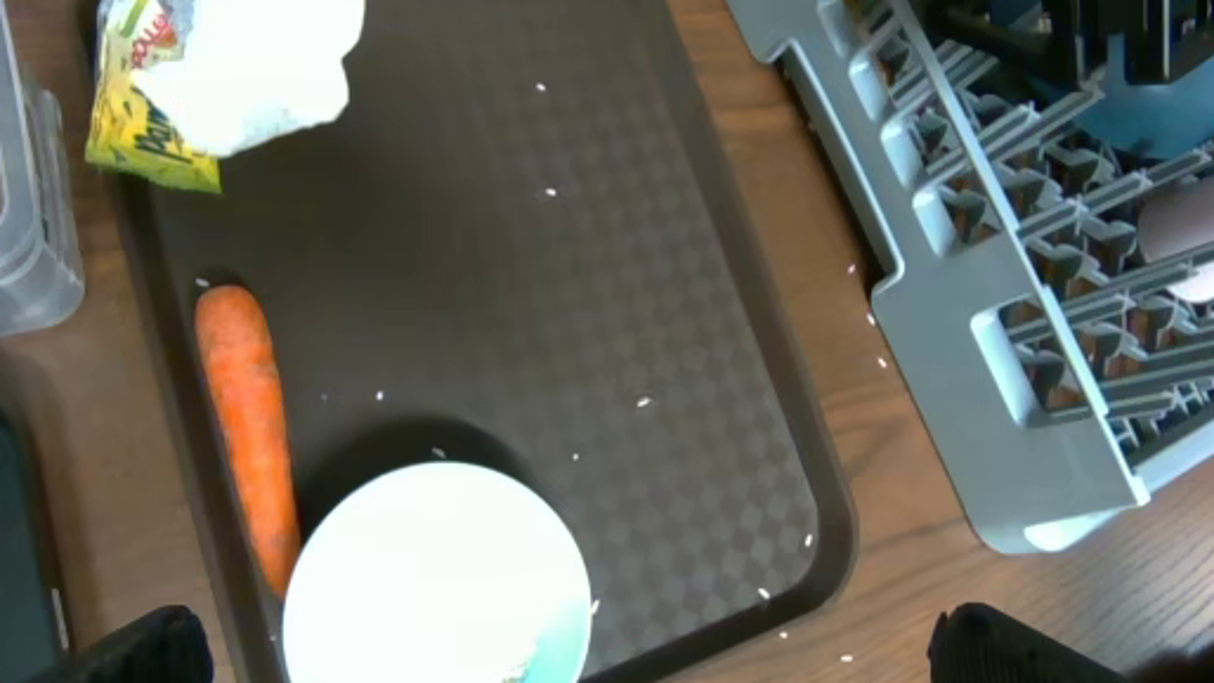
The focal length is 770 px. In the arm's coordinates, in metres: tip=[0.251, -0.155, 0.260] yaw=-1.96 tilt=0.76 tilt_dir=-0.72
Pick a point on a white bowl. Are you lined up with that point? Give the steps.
White bowl: pixel (440, 523)
Going straight down, the gripper lands at: (398, 591)
Error right in the image: about 0.015 m
Error up in the image: about 0.029 m
Image right, in the arm's axes = (cos(yaw), sin(yaw)) = (cos(-1.96), sin(-1.96)) = (-0.379, -0.925)
Image up, in the arm's axes = (-sin(yaw), cos(yaw)) = (0.925, -0.379)
Move = error right * image right + error up * image up = 0.015 * (-0.379, -0.925) + 0.029 * (0.925, -0.379) = (0.021, -0.025) m
New position = tip + move = (0.251, -0.155) + (0.021, -0.025) = (0.272, -0.180) m
Distance to move = sqrt(0.021^2 + (-0.025)^2) = 0.033 m
Lined up (within 0.02 m)? 0.033 >= 0.02, so no
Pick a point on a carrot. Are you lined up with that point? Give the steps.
Carrot: pixel (235, 346)
Going straight down, the gripper lands at: (398, 591)
Error right in the image: about -0.074 m
Error up in the image: about 0.098 m
Image right, in the arm's axes = (cos(yaw), sin(yaw)) = (cos(-1.96), sin(-1.96)) = (-0.379, -0.925)
Image up, in the arm's axes = (-sin(yaw), cos(yaw)) = (0.925, -0.379)
Move = error right * image right + error up * image up = -0.074 * (-0.379, -0.925) + 0.098 * (0.925, -0.379) = (0.119, 0.031) m
New position = tip + move = (0.251, -0.155) + (0.119, 0.031) = (0.370, -0.124) m
Distance to move = sqrt(0.119^2 + 0.031^2) = 0.123 m
Lined up (within 0.02 m)? 0.123 >= 0.02, so no
